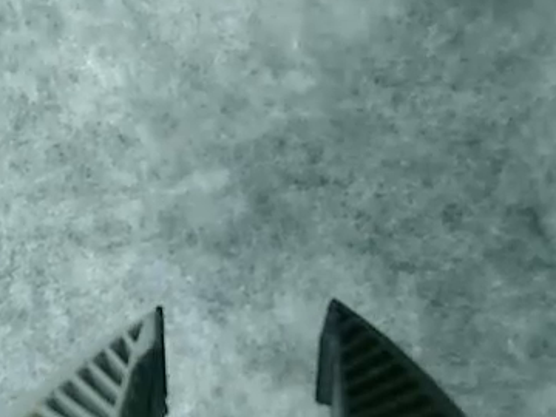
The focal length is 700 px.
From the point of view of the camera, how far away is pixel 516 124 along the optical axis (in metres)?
0.139

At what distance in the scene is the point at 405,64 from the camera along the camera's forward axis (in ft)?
0.458

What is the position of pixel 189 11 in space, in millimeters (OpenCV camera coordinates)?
(-18, -39, 142)

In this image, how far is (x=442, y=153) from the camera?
5.53 inches

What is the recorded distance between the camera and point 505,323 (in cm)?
14.2

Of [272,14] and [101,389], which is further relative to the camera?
[272,14]

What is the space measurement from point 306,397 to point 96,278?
0.170ft

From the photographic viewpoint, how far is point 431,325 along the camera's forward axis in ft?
0.470

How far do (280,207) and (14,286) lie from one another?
61 millimetres

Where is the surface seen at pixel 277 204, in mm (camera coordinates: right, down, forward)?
(0, -1, 144)

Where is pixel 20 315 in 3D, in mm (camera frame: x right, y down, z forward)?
(-57, 24, 150)

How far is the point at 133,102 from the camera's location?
0.474 ft

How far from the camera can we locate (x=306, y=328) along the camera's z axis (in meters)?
0.145

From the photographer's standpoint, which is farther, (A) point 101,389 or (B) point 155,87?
(B) point 155,87

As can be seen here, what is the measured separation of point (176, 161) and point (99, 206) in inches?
0.76

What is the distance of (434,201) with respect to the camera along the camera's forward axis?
141 mm

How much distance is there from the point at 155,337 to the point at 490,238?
0.226 ft

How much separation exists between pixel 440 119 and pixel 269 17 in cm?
3.9

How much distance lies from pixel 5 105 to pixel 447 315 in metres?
0.102

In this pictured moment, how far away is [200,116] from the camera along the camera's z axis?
0.471 ft
